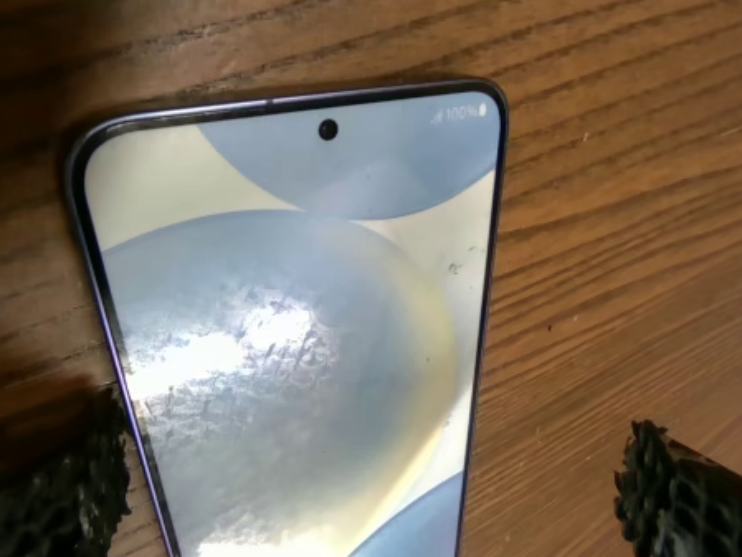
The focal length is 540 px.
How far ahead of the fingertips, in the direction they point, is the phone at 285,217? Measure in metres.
0.013 m
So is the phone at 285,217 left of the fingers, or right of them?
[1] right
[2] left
[2]
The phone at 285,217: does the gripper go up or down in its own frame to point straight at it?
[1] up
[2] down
[1]
